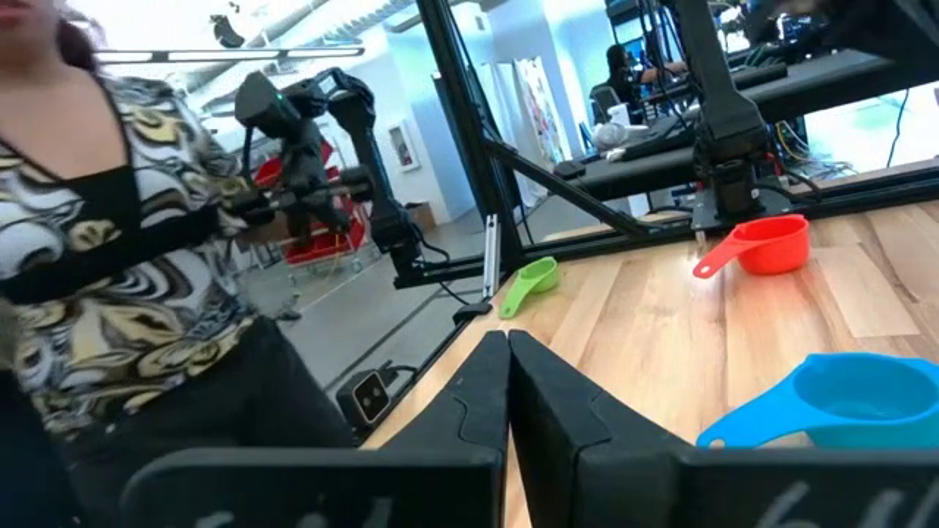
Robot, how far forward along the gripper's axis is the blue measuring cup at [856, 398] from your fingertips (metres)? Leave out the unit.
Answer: 0.161
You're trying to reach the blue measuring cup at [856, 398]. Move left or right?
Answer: right
